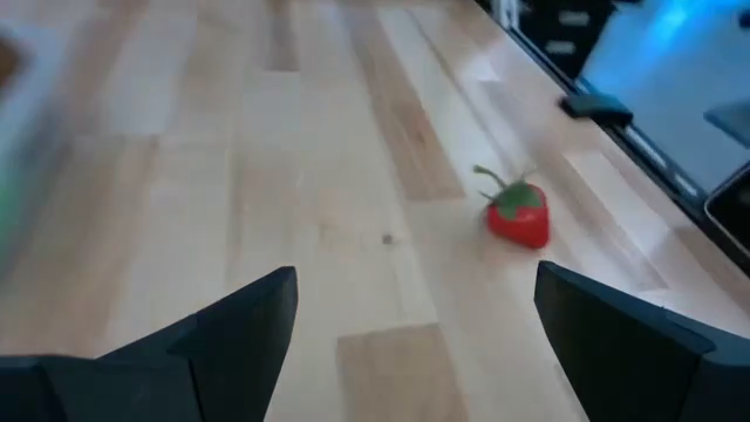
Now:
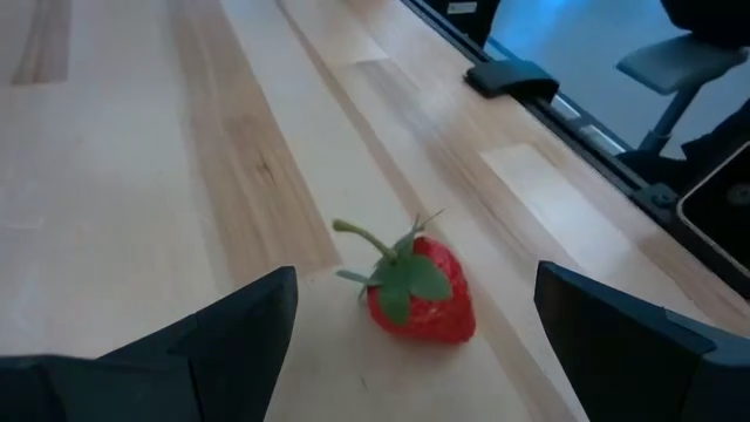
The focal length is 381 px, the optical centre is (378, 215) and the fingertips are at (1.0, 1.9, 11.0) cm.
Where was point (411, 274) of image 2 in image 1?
[520, 197]
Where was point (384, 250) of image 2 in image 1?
[504, 186]
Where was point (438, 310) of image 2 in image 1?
[533, 216]
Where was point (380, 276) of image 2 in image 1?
[500, 198]
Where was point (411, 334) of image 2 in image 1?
[512, 233]
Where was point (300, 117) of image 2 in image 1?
[440, 111]
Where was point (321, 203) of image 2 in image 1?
[456, 163]
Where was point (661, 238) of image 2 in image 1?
[693, 231]
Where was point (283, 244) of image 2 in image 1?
[434, 180]
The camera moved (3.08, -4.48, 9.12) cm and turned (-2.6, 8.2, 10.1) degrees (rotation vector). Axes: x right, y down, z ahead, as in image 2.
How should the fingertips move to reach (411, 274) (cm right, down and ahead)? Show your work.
In image 1: (520, 197)
Lens distortion: small
Corrected for the turn = (520, 197) rotated by (2.6, -8.2, -10.1) degrees = (455, 162)
Parallax in y = 162 − 274 = -112 px
Pixels from centre = 162 − 215 = -53 px
Depth = (focal length × move down − pixels from centre × move ahead) ÷ parallax = (381 × (-4.48) − (-53) × 9.12) ÷ (-112) = (-1706.88 − (-483.36)) ÷ (-112) = -1223.52 ÷ (-112) = 10.9 cm
Right of the camera = (x − centre x) × depth ÷ focal length = (411 − 378) × 10.9 ÷ 381 = 0.9 cm
Down from the camera = (y − centre y) × depth ÷ focal length = (274 − 215) × 10.9 ÷ 381 = 1.7 cm
Offset = (right, down, depth) − fingertips = (0.9, 1.7, 10.9) − (1.0, 1.9, 11.0) = (-0.1, -0.2, -0.1) cm
Would the fingertips close on that exact spot? yes
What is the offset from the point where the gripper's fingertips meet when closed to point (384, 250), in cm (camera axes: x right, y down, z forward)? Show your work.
In image 1: (504, 186)
Lens distortion: small
Corrected for the turn = (504, 186) rotated by (2.6, -8.2, -10.1) degrees = (438, 154)
Parallax in y = 154 − 250 = -96 px
Pixels from centre = 154 − 215 = -61 px
Depth = (focal length × move down − pixels from centre × move ahead) ÷ parallax = (381 × (-4.48) − (-61) × 9.12) ÷ (-96) = (-1706.88 − (-556.32)) ÷ (-96) = -1150.56 ÷ (-96) = 12.0 cm
Right of the camera = (x − centre x) × depth ÷ focal length = (384 − 378) × 12.0 ÷ 381 = 0.2 cm
Down from the camera = (y − centre y) × depth ÷ focal length = (250 − 215) × 12.0 ÷ 381 = 1.1 cm
Offset = (right, down, depth) − fingertips = (0.2, 1.1, 12.0) − (1.0, 1.9, 11.0) = (-0.8, -0.8, 1.0) cm
Would the fingertips close on that exact spot? maybe
